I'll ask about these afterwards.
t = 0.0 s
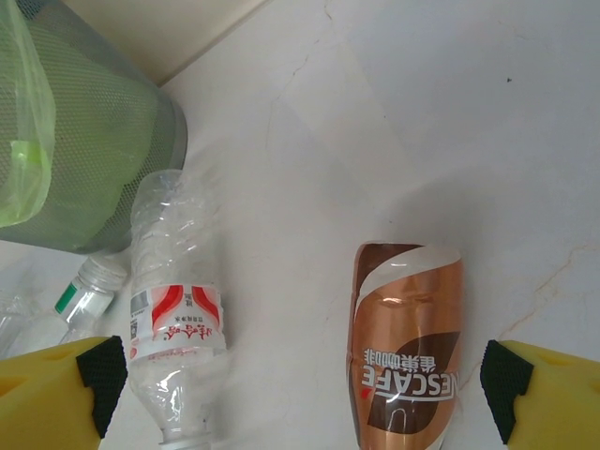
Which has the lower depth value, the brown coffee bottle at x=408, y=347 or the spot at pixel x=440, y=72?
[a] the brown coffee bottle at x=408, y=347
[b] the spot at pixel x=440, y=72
a

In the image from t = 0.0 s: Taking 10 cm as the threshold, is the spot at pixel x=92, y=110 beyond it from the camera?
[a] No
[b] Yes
b

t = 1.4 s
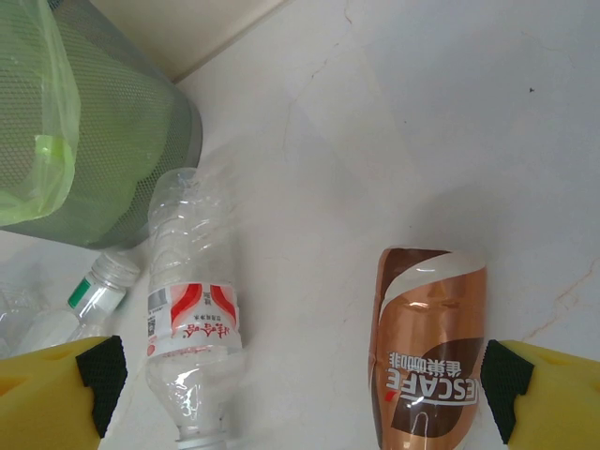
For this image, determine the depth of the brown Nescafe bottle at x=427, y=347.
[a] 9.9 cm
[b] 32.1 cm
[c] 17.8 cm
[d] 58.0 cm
c

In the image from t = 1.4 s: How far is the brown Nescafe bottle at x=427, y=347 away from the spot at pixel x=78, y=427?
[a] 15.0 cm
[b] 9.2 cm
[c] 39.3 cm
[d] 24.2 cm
a

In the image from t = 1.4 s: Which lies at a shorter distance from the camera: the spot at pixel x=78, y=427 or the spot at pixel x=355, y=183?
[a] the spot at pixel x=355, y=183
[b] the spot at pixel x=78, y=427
b

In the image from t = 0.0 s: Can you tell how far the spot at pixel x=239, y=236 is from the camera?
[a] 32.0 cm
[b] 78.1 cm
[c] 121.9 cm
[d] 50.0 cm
a

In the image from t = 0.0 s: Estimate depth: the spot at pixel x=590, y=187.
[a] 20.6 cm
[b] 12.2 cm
a

